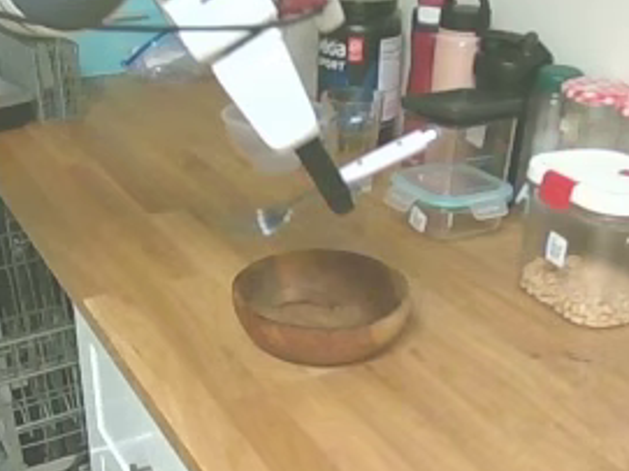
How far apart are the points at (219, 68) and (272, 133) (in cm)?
5.6
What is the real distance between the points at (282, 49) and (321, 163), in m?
0.141
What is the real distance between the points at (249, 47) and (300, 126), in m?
0.062
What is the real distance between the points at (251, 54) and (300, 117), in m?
0.053
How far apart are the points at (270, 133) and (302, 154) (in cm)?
10.1
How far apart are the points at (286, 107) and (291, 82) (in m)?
0.017
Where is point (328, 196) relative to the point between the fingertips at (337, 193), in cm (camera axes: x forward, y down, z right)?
-1.0, 0.3, -0.9
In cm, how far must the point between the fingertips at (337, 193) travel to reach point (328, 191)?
1.5
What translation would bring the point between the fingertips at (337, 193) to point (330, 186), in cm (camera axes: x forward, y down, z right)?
-1.5, -0.4, -0.7
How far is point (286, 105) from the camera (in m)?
0.608
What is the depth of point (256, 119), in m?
0.612
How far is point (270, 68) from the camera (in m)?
0.598
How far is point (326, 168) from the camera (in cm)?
72.5
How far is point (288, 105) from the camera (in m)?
0.608
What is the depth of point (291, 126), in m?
0.615
